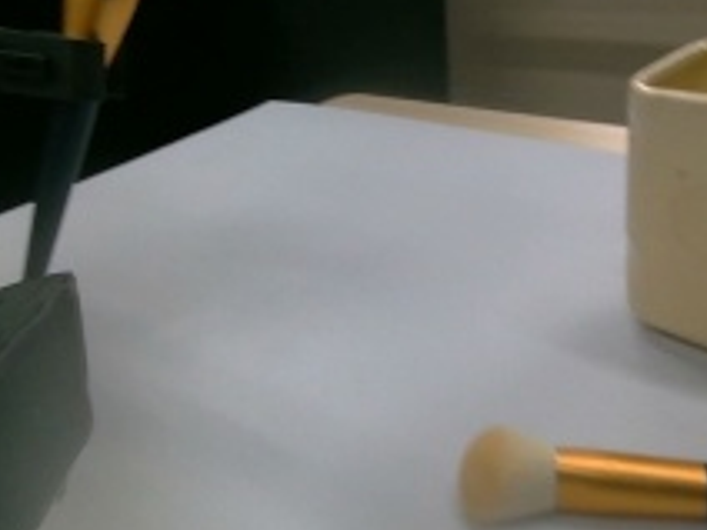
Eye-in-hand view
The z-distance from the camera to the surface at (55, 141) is 27.8 cm.
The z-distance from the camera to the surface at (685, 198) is 26.5 cm.
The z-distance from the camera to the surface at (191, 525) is 26.2 cm.
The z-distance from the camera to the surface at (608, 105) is 163.3 cm.
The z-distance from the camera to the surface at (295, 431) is 29.5 cm.
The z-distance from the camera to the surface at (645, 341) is 30.6 cm.
